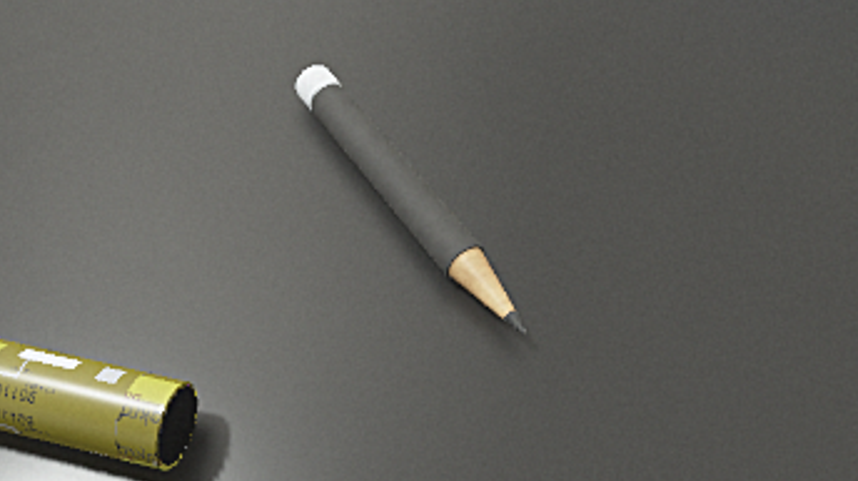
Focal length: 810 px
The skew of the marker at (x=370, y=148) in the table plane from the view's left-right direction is 57 deg.
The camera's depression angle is 51 deg.
